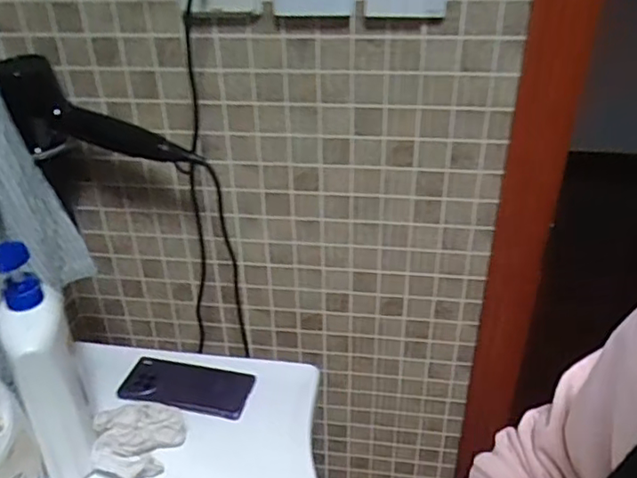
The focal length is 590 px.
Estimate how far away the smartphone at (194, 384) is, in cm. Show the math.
Opposite edges: (127, 375), (248, 398)
Actual size across the line of sight ≈ 15.8 cm
Size in pixels = √((248 - 127)² + (398 - 375)²) = 123 px
Distance = focal length · actual size / size in pixels = 590 · 15.8 / 123 = 75.8 cm
